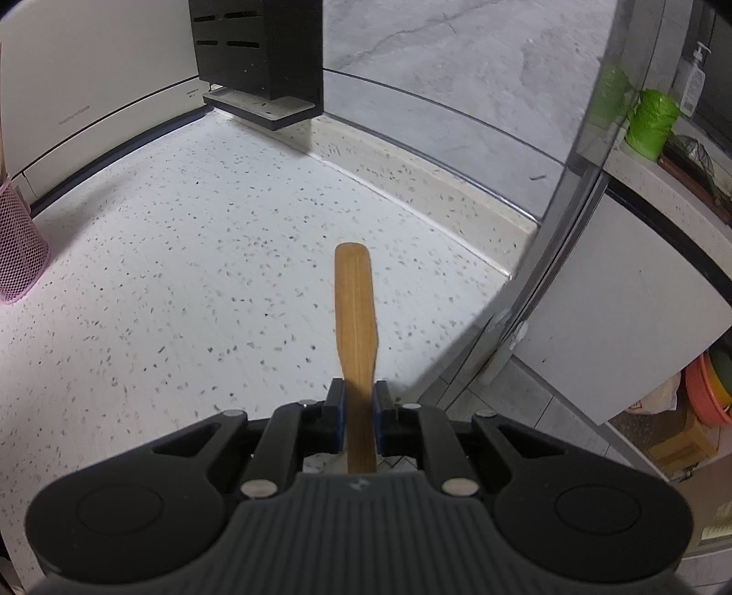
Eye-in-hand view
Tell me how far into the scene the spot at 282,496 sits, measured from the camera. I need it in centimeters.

~5.0 cm.

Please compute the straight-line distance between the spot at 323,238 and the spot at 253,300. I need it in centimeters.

~6.3 cm.

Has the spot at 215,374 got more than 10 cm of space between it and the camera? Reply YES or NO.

YES.

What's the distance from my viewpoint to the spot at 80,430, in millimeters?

~127 mm.

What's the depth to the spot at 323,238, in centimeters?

~21.7 cm.

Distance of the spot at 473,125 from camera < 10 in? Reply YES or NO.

YES.

